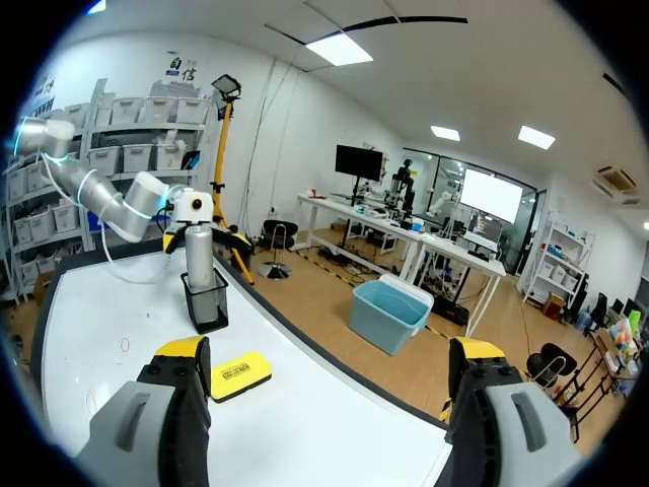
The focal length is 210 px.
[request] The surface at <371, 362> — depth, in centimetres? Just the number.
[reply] 130
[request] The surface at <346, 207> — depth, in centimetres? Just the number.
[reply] 235
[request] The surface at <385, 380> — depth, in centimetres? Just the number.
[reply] 115
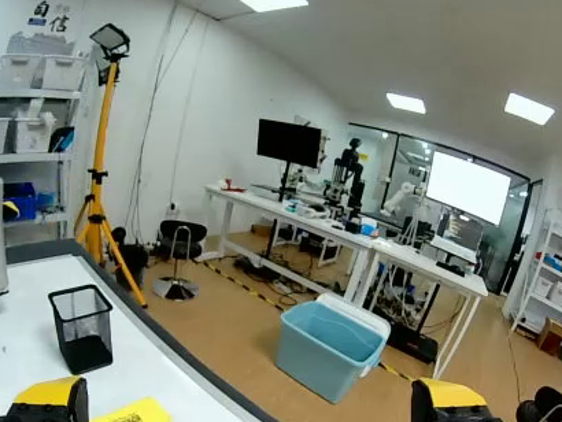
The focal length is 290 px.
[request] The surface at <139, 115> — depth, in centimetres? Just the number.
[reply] 238
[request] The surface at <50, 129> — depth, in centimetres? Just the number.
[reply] 138
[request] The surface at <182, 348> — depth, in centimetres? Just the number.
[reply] 42
